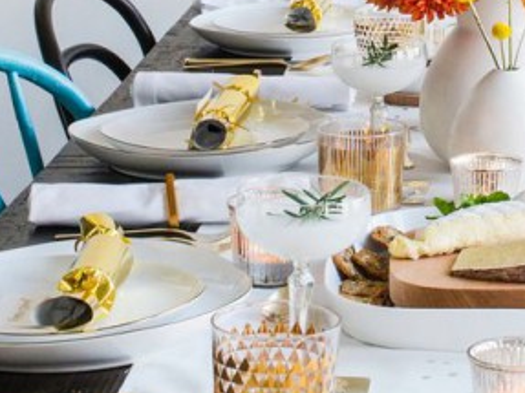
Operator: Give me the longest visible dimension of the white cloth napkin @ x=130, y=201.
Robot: roughly 23 centimetres
